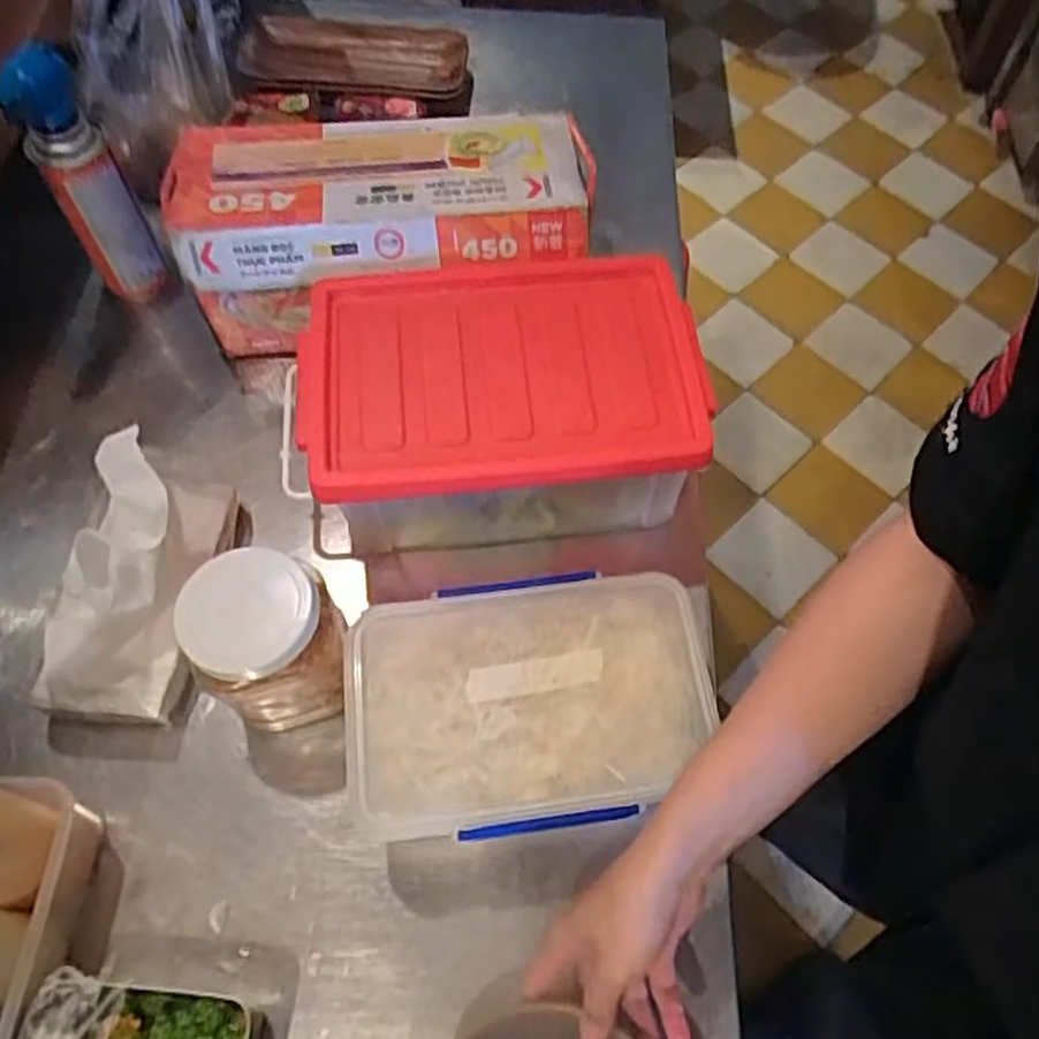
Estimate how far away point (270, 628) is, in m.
0.54
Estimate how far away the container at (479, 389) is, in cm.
69.7
